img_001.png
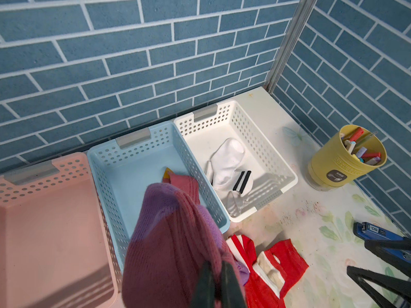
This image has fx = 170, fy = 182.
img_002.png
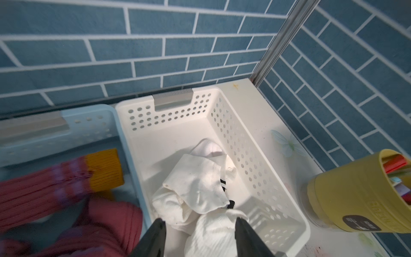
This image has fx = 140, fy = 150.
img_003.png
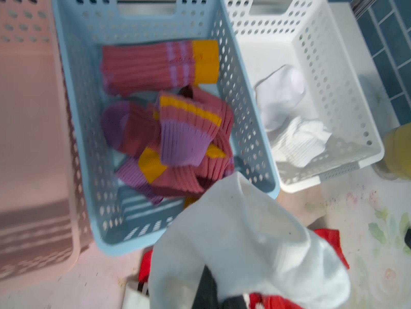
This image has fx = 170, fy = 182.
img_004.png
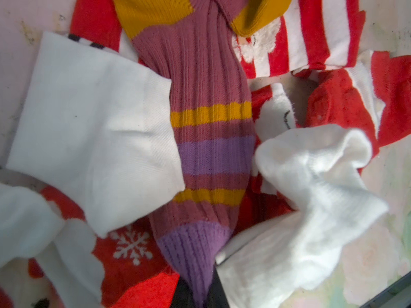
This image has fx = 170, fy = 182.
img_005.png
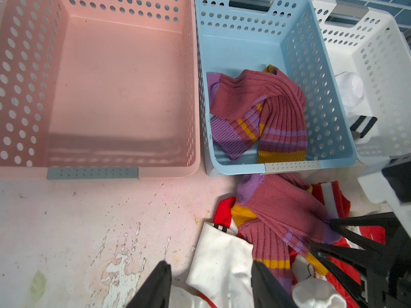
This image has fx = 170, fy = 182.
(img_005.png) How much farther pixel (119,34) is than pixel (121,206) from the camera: 7.8 cm.
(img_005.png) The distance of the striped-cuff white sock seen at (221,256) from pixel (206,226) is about 4.1 cm.
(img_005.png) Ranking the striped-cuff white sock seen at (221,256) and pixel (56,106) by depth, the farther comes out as pixel (56,106).
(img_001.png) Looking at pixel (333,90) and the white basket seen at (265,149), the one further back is pixel (333,90).
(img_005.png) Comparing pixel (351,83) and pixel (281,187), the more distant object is pixel (351,83).
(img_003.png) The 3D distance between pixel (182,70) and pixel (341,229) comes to 39.2 cm.
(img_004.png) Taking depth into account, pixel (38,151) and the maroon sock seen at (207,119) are 9.4 cm apart.
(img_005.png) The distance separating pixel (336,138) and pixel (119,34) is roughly 39.6 cm.
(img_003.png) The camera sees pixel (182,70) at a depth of 26.2 cm.
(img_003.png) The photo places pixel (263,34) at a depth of 35.2 cm.
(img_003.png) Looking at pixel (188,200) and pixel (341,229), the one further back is pixel (341,229).
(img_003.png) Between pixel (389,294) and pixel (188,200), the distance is 43.3 cm.
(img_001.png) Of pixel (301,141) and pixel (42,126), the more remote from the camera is pixel (301,141).
